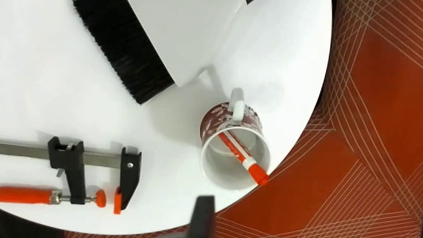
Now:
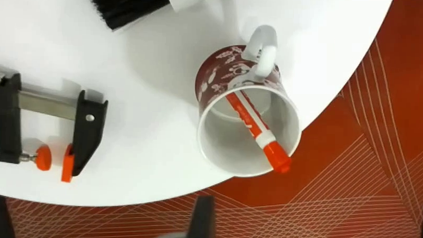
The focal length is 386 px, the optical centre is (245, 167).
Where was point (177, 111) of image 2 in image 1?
[190, 153]
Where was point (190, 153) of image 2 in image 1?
[203, 184]
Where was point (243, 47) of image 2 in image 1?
[228, 103]
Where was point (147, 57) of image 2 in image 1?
[165, 119]
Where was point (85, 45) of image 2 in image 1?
[123, 117]
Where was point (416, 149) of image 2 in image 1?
[410, 167]
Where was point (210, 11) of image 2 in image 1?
[203, 83]
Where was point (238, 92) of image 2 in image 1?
[226, 132]
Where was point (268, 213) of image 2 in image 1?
out of view
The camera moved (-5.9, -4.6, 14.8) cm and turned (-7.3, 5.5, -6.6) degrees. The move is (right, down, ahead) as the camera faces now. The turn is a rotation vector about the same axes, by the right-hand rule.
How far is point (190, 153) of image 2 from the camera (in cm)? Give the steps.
Same point in image 1: (203, 184)
Lens distortion: small
Corrected for the turn = (203, 184) rotated by (7.3, -5.5, 6.6) degrees = (166, 127)
Disparity in y = 127 - 153 = -26 px
Pixels from centre = 127 - 167 = -40 px
Depth = (focal length · move down - pixels from centre · move ahead) / disparity = (386 · (-4.6) - (-40) · 14.8) / (-26) = (-1775.6 - (-592)) / (-26) = -1183.6 / (-26) = 45.5 cm
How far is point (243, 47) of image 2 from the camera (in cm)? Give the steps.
Same point in image 1: (228, 103)
Lens distortion: small
Corrected for the turn = (228, 103) rotated by (7.3, -5.5, 6.6) degrees = (200, 47)
Disparity in x = 200 - 243 = -43 px
Pixels from centre = 200 - 245 = -45 px
Depth = (focal length · move right - pixels from centre · move ahead) / disparity = (386 · (-5.9) - (-45) · 14.8) / (-43) = (-2277.4 - (-666)) / (-43) = -1611.4 / (-43) = 37.5 cm
